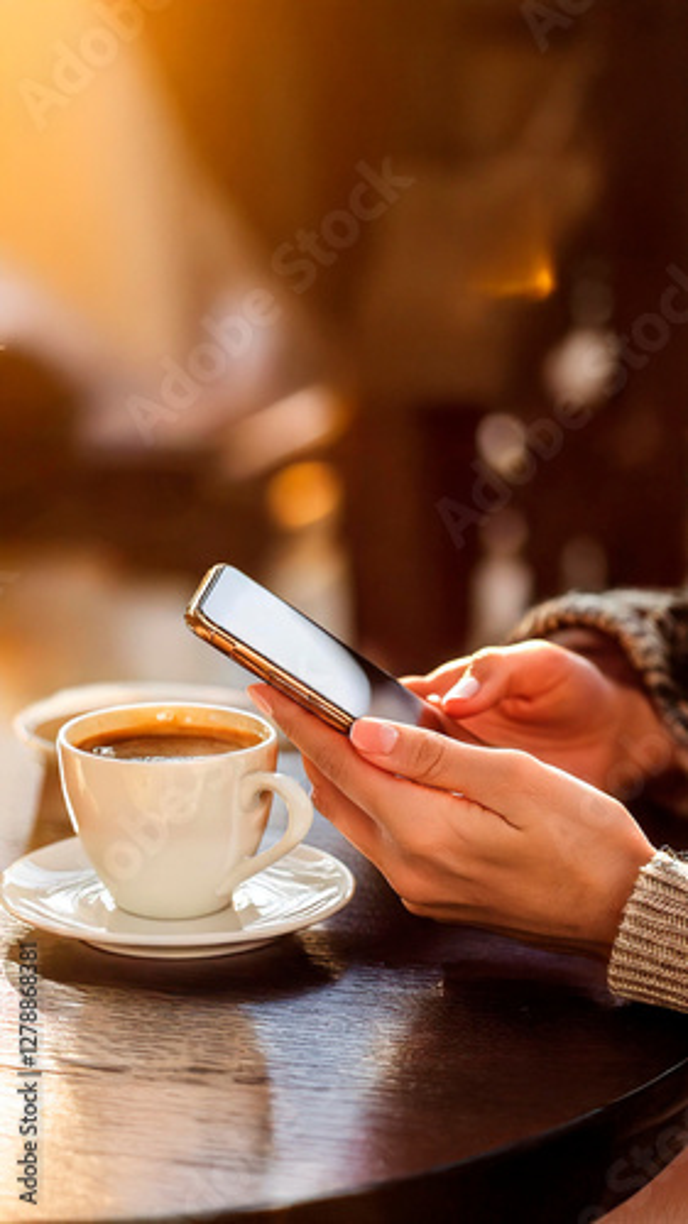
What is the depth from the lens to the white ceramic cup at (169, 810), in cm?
94.8
